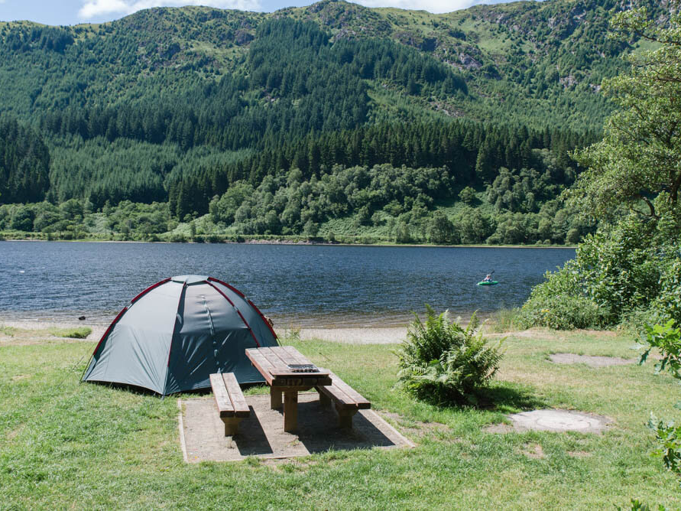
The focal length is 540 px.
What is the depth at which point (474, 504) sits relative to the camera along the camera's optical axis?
19.0 ft

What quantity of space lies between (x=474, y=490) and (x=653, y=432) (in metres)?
3.61

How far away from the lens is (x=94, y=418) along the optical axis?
8766 mm

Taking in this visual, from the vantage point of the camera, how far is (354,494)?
20.0ft

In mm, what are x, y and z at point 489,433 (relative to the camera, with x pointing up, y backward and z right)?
(-2694, -8090, 2260)

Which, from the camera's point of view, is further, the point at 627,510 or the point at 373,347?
the point at 373,347

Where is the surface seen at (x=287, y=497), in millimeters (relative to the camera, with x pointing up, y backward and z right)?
(-2705, -6012, -588)

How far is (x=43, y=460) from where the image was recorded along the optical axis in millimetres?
6989

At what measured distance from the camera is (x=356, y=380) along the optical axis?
37.9 ft

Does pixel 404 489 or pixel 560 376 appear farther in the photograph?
pixel 560 376

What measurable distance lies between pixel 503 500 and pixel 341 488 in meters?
1.82

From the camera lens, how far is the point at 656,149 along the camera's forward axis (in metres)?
20.1

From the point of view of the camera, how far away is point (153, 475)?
6620 millimetres

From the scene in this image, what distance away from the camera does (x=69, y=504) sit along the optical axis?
5851 millimetres

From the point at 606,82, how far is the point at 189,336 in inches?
748

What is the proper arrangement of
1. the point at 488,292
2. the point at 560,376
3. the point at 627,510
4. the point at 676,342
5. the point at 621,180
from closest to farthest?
the point at 676,342 < the point at 627,510 < the point at 560,376 < the point at 621,180 < the point at 488,292

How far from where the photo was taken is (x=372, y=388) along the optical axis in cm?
1097

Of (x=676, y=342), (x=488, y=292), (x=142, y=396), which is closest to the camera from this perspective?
(x=676, y=342)

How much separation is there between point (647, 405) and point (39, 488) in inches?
372

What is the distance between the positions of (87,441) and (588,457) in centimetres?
695

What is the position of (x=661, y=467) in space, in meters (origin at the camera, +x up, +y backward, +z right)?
(-2.64, -6.59, 3.99)

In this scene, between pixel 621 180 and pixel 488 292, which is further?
pixel 488 292

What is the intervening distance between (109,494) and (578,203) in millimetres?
22409
